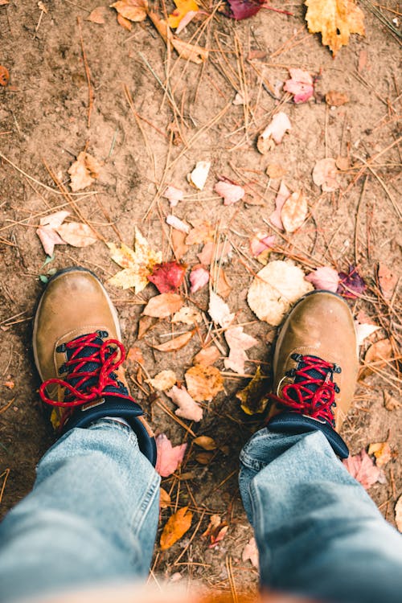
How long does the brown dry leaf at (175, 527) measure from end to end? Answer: 63 mm.
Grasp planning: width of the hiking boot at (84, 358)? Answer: 109 mm.
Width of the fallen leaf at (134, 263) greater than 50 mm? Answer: Yes.
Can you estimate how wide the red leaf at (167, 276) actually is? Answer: 47 mm.
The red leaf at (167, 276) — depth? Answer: 684 mm.
